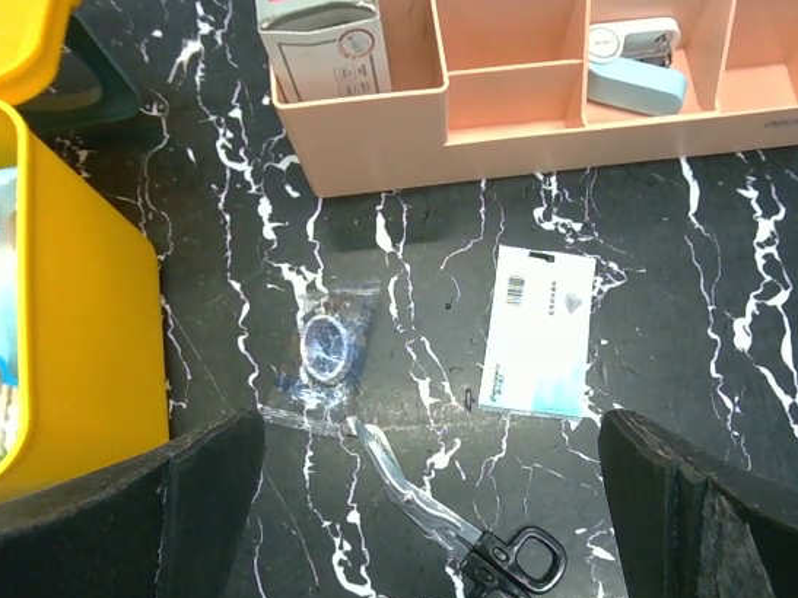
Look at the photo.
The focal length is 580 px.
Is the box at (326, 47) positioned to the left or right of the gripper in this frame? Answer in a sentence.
Aligning the TCP with the box at (326, 47) requires a shift to the left.
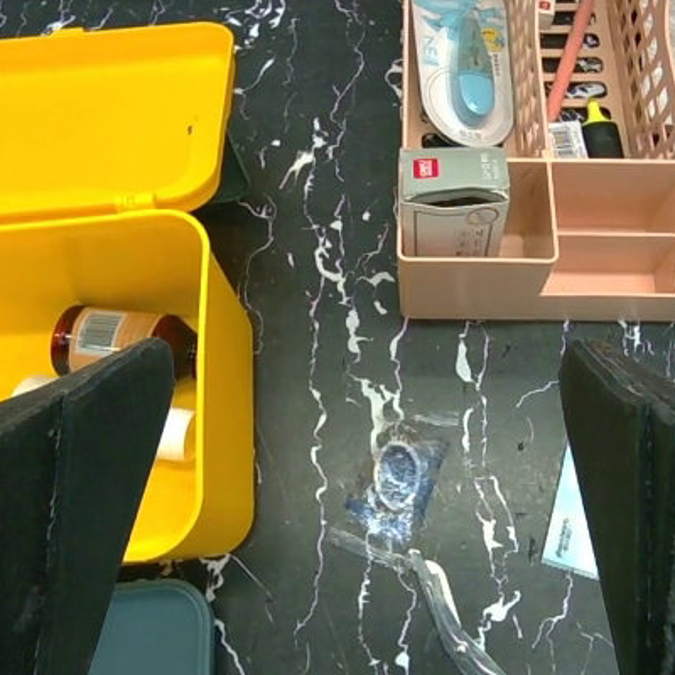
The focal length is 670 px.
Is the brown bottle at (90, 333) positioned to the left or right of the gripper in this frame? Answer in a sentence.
Aligning the TCP with the brown bottle at (90, 333) requires a shift to the left.
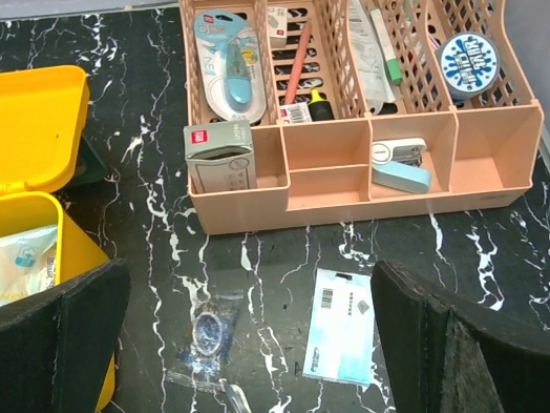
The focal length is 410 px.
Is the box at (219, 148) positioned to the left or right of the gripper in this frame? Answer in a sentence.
Aligning the TCP with the box at (219, 148) requires a shift to the left.
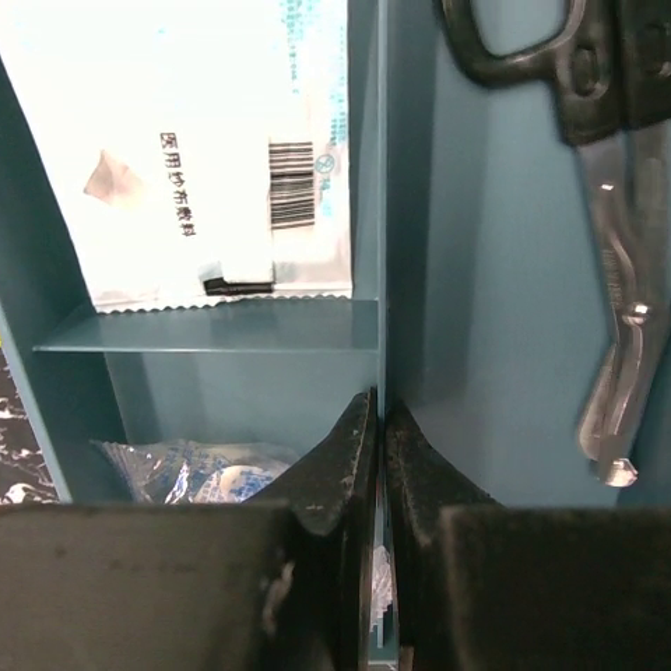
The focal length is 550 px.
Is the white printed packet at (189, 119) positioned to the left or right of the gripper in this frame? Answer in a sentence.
Aligning the TCP with the white printed packet at (189, 119) requires a shift to the left.
